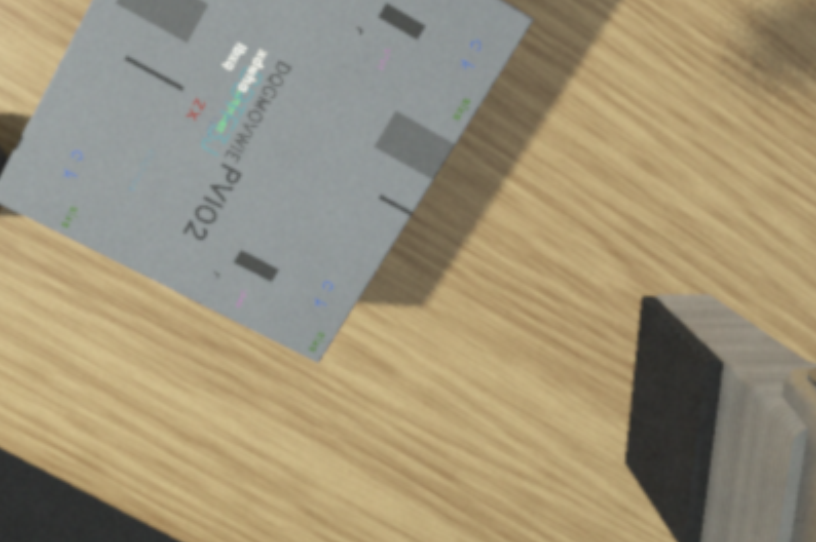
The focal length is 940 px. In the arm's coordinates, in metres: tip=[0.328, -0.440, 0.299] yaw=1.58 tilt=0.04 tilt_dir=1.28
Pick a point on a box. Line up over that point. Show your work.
Box: at (257, 93)
Spot straight below the gripper: (254, 97)
Offset right in the image ~ 0.002 m
Offset up in the image ~ 0.002 m
Image right, in the arm's axes = (cos(yaw), sin(yaw)) = (cos(1.58), sin(1.58)) = (-0.009, 1.000)
Image up, in the arm's axes = (-sin(yaw), cos(yaw)) = (-1.000, -0.009)
Move = offset right * image right + offset up * image up = 0.002 * (-0.009, 1.000) + 0.002 * (-1.000, -0.009) = (-0.002, 0.002) m
Goal = tip + move = (0.328, -0.440) + (-0.002, 0.002) = (0.326, -0.438) m
Distance to move = sqrt((-0.002)**2 + 0.002**2) = 0.003 m
Lined up before the move (within 0.02 m)? 0.003 < 0.02, so yes
